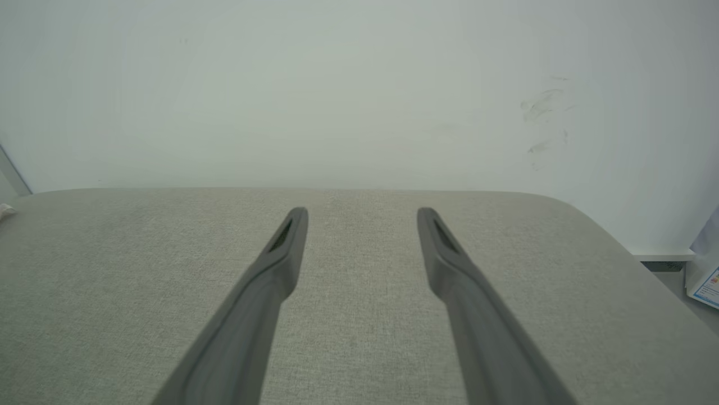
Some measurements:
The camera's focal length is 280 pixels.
Distance of the spot at (613, 386) from the lens? -> 7.9 inches
Compute the depth of the low white ledge at pixel (663, 255) in camera coordinates. -> 28.4 inches
Depth to the spot at (130, 276), please. -> 11.7 inches
So how far away from us is the spot at (266, 274) in this picture? -> 3.0 inches
